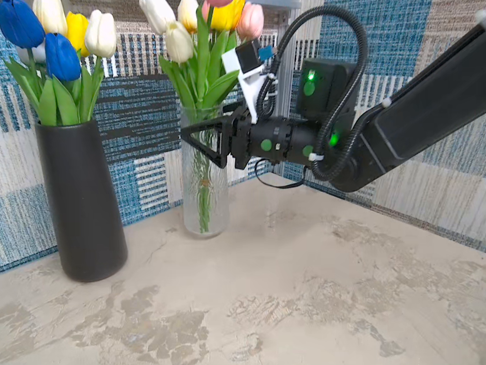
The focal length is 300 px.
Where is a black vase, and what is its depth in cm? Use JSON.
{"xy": [78, 182], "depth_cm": 38.4}
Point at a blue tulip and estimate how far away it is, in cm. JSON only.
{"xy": [20, 24], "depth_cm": 28.8}
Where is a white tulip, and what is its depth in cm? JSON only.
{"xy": [155, 7], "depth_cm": 36.2}
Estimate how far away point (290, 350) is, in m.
0.350
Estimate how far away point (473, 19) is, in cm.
47.7
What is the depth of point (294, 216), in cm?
62.4
